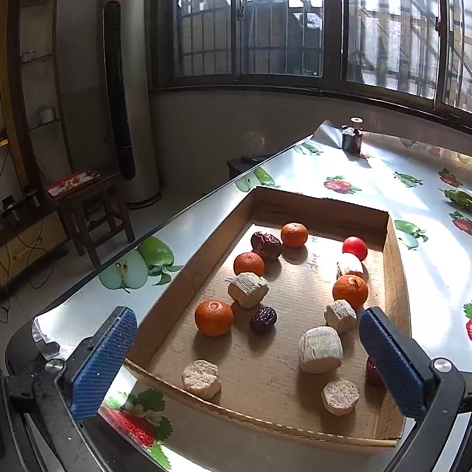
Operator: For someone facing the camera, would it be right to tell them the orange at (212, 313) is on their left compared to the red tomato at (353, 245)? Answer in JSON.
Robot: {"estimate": "no"}
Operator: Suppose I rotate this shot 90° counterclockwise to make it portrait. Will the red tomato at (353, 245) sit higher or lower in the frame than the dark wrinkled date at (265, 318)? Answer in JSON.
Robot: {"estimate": "higher"}
